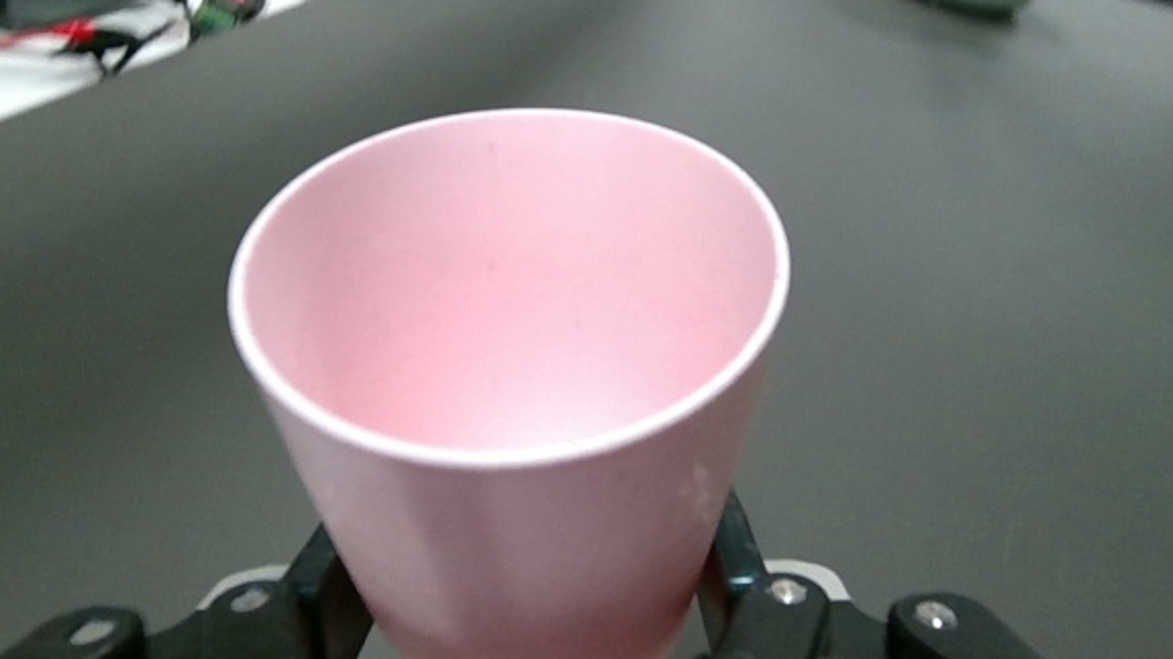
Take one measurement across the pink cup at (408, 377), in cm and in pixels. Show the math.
Actual span ≈ 6.2 cm
Opposite edges: (231, 323), (730, 476)
Span in pixels = √((730 − 231)² + (476 − 323)²) = 522 px
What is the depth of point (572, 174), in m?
0.13
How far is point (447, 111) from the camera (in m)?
0.53
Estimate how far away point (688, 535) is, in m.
0.10
